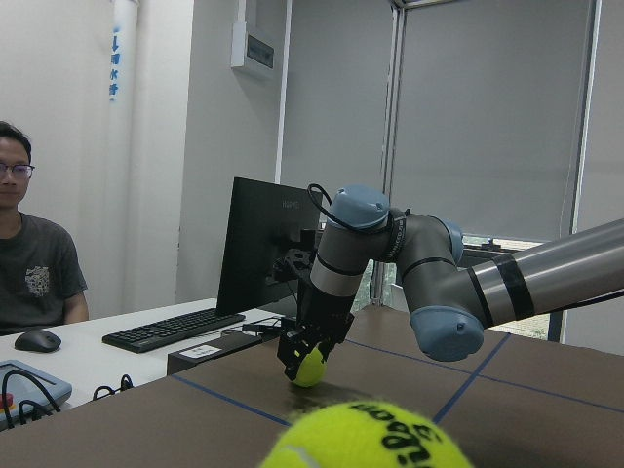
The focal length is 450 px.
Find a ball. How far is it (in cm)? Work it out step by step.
Position in the image: (310, 372)
Edge pixels: (304, 386), (320, 352)
Apparent size = √((320 − 304)² + (386 − 352)²) = 38 px
Real size ≈ 6.0 cm
Depth = focal length × real size ÷ apparent size = 450 × 6.0 ÷ 38 = 71.1 cm
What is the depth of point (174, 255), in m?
2.363
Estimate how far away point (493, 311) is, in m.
0.515
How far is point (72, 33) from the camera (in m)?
2.307
